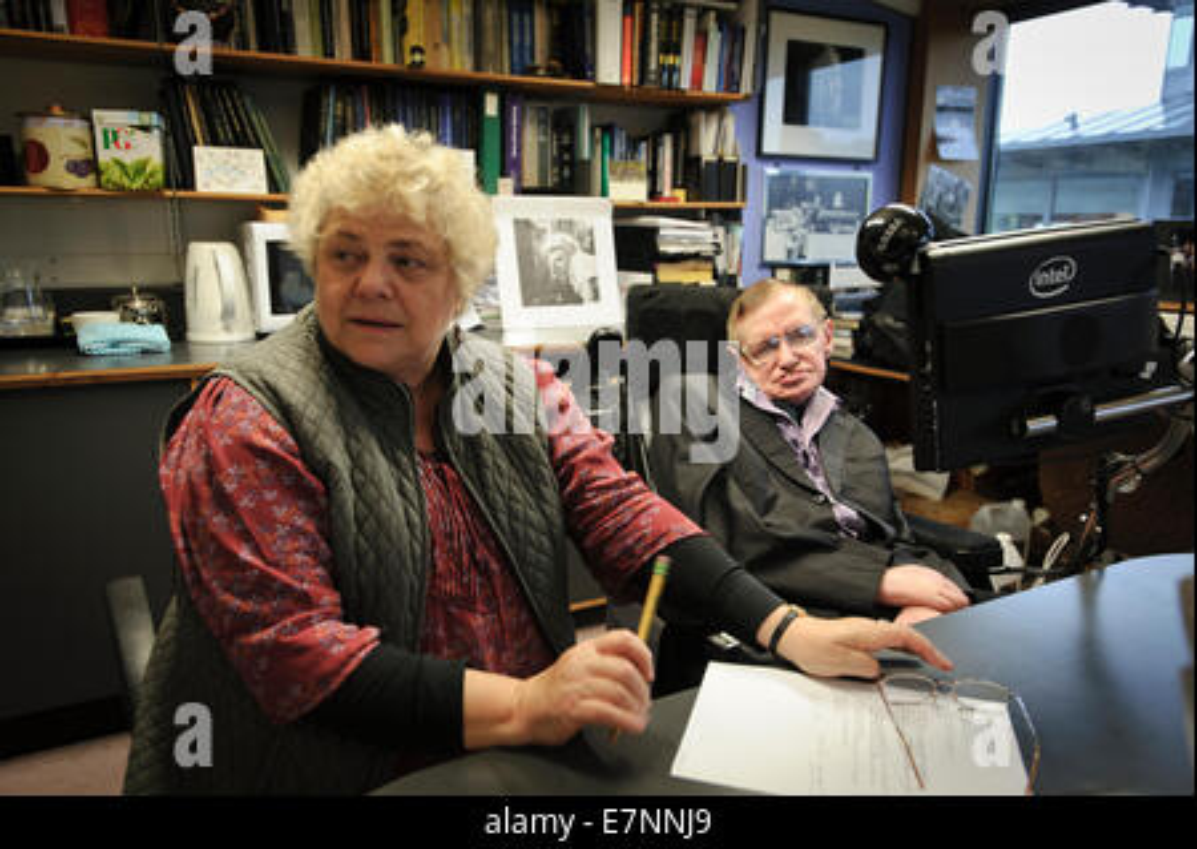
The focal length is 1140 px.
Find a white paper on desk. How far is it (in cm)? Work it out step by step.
Pixel: (839, 741)
Endpoints: (687, 725), (1020, 759)
Size in pixels = √((1020 − 687)² + (759 − 725)²) = 335 px
Physical size ≈ 30.3 cm
Depth = focal length × physical size / size in pixels = 1140 × 30.3 / 335 = 103.1 cm
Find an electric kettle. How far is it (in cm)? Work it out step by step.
Pixel: (216, 294)
Endpoints: (211, 243), (224, 341)
Size in pixels = √((224 − 211)² + (341 − 243)²) = 99 px
Physical size ≈ 20.3 cm
Depth = focal length × physical size / size in pixels = 1140 × 20.3 / 99 = 233.8 cm
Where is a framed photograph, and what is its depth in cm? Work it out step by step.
Pixel: (820, 89)
Endpoints: (817, 158), (825, 19)
Size in pixels = √((825 − 817)² + (158 − 19)²) = 139 px
Physical size ≈ 39.5 cm
Depth = focal length × physical size / size in pixels = 1140 × 39.5 / 139 = 324.0 cm
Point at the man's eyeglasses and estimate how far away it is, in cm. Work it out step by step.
Pixel: (964, 703)
Endpoints: (879, 687), (1038, 735)
Size in pixels = √((1038 − 879)² + (735 − 687)²) = 166 px
Physical size ≈ 16.1 cm
Depth = focal length × physical size / size in pixels = 1140 × 16.1 / 166 = 110.6 cm
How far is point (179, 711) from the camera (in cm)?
117.4
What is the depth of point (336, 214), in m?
1.244
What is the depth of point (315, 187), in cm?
125.3
